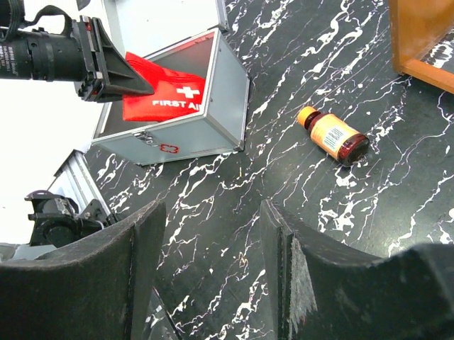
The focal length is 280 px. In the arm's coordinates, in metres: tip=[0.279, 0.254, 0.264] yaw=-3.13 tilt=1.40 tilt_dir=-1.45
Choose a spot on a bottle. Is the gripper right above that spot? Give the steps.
Bottle: pixel (341, 141)
Where the gripper would land: (323, 266)
Error right in the picture ≈ 0.057 m
Error up in the picture ≈ 0.134 m
Picture right, in the arm's axes = (cos(yaw), sin(yaw)) = (cos(-3.13), sin(-3.13)) = (-1.000, -0.012)
Picture up, in the arm's axes = (-sin(yaw), cos(yaw)) = (0.012, -1.000)
Move = error right × picture right + error up × picture up = 0.057 × (-1.000, -0.012) + 0.134 × (0.012, -1.000) = (-0.055, -0.135) m
New position = tip + move = (0.279, 0.254) + (-0.055, -0.135) = (0.224, 0.119) m
Length of the move = √((-0.055)² + (-0.135)²) = 0.146 m
Lined up (within 0.02 m)? 0.146 ≥ 0.02, so no
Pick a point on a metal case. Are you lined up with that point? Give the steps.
Metal case: pixel (213, 130)
Where the gripper would land: (323, 266)
Error right in the picture ≈ -0.104 m
Error up in the picture ≈ 0.189 m
Picture right, in the arm's axes = (cos(yaw), sin(yaw)) = (cos(-3.13), sin(-3.13)) = (-1.000, -0.012)
Picture up, in the arm's axes = (-sin(yaw), cos(yaw)) = (0.012, -1.000)
Move = error right × picture right + error up × picture up = -0.104 × (-1.000, -0.012) + 0.189 × (0.012, -1.000) = (0.106, -0.188) m
New position = tip + move = (0.279, 0.254) + (0.106, -0.188) = (0.385, 0.066) m
Length of the move = √(0.106² + (-0.188)²) = 0.216 m
Lined up (within 0.02 m)? 0.216 ≥ 0.02, so no
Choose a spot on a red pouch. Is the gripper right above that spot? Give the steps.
Red pouch: pixel (177, 97)
Where the gripper would land: (323, 266)
Error right in the picture ≈ -0.152 m
Error up in the picture ≈ 0.253 m
Picture right, in the arm's axes = (cos(yaw), sin(yaw)) = (cos(-3.13), sin(-3.13)) = (-1.000, -0.012)
Picture up, in the arm's axes = (-sin(yaw), cos(yaw)) = (0.012, -1.000)
Move = error right × picture right + error up × picture up = -0.152 × (-1.000, -0.012) + 0.253 × (0.012, -1.000) = (0.155, -0.251) m
New position = tip + move = (0.279, 0.254) + (0.155, -0.251) = (0.434, 0.003) m
Length of the move = √(0.155² + (-0.251)²) = 0.295 m
Lined up (within 0.02 m)? 0.295 ≥ 0.02, so no
